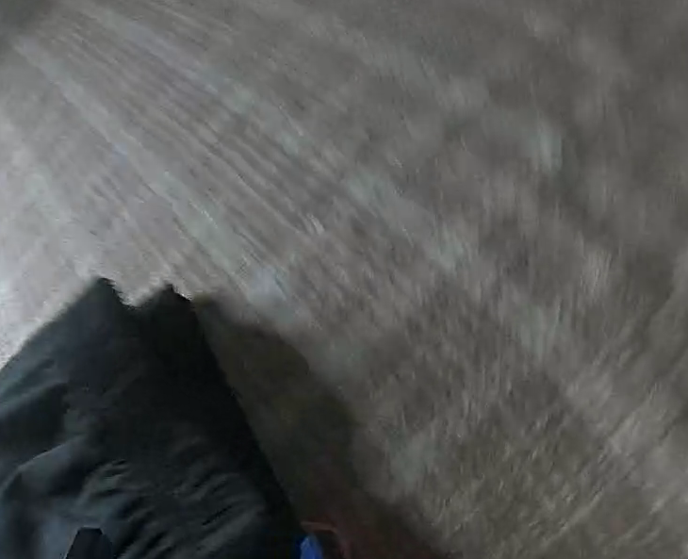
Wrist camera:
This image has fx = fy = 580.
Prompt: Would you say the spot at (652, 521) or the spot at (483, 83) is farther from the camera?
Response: The spot at (483, 83)

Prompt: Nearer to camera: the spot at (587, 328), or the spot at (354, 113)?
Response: The spot at (587, 328)

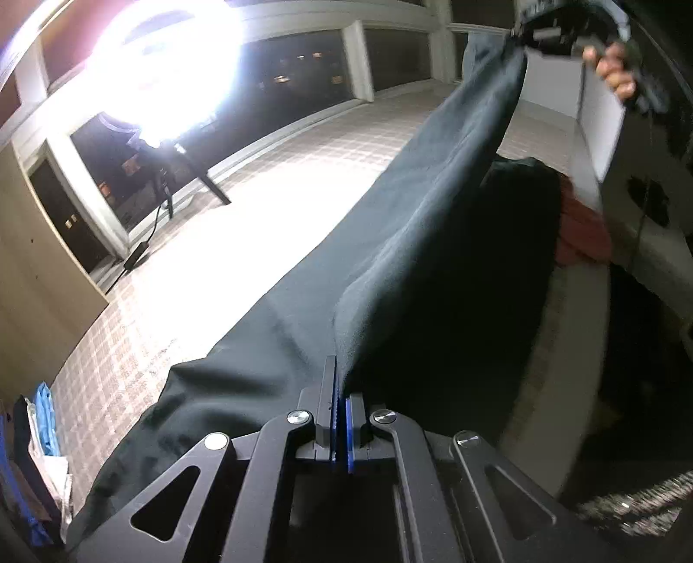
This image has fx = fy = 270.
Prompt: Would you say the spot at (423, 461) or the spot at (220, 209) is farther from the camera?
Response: The spot at (220, 209)

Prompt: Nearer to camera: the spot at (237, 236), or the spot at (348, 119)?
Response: The spot at (237, 236)

